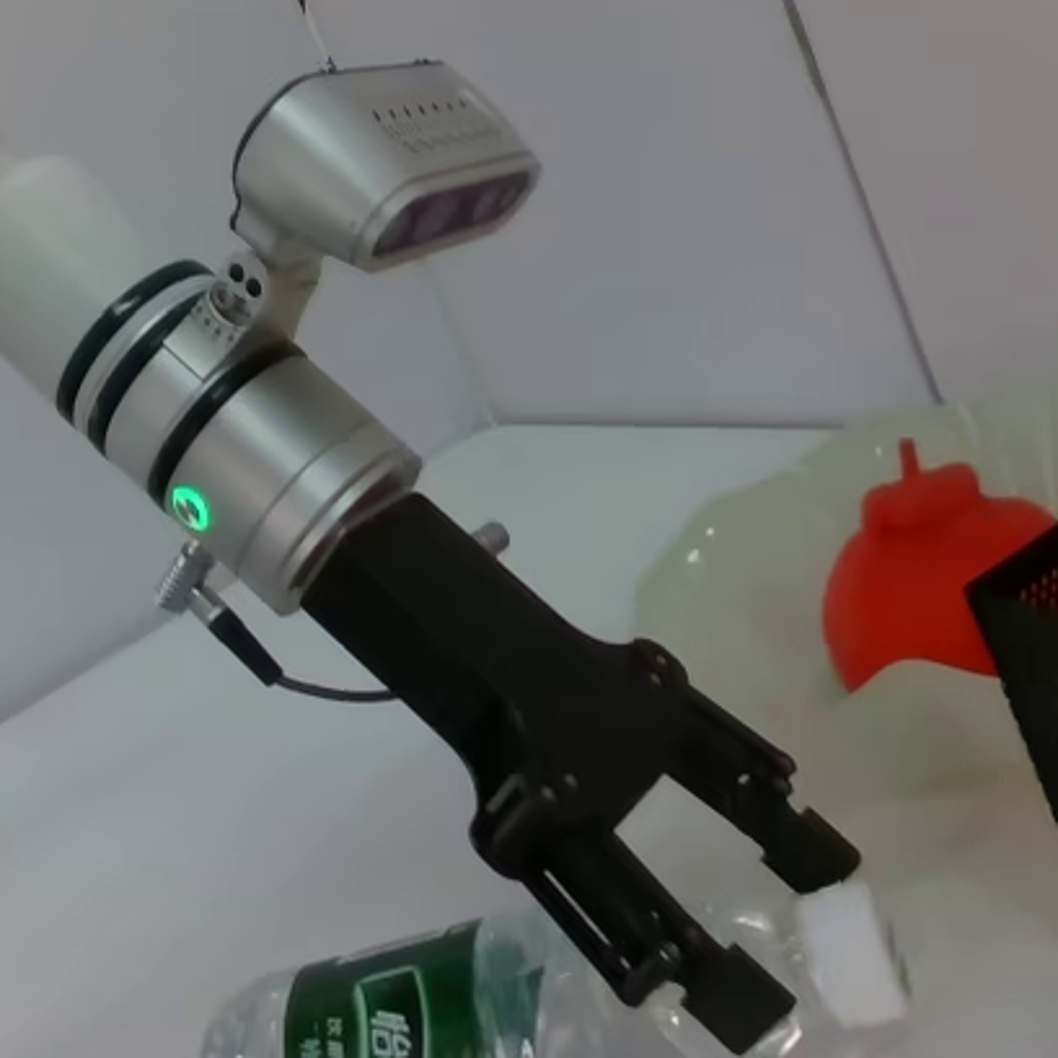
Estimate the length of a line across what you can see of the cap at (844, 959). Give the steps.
True size ≈ 2.0 cm
Endpoints: (807, 973), (887, 944)
Size in pixels = √((887 - 807)² + (973 - 944)²) = 85 px
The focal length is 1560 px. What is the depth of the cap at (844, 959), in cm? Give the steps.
Distance = focal length · true size / size in pixels = 1560 · 2.0 / 85 = 36.7 cm
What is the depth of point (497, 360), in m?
1.039
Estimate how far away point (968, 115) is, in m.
0.633
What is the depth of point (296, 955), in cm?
55.1
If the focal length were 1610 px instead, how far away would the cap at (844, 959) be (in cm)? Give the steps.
Distance = focal length · true size / size in pixels = 1610 · 2.0 / 85 = 37.9 cm
